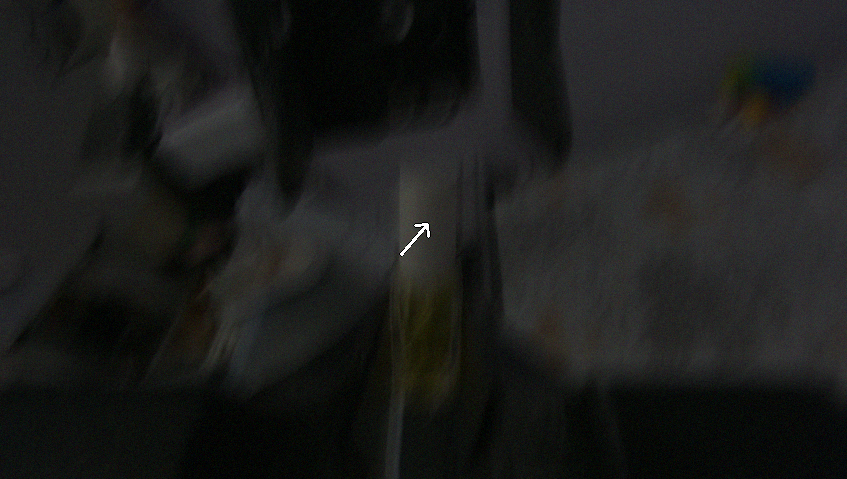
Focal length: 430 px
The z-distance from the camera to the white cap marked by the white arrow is 11.3cm.
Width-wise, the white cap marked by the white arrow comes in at 1.6cm.
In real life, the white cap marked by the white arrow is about 3.2cm long.
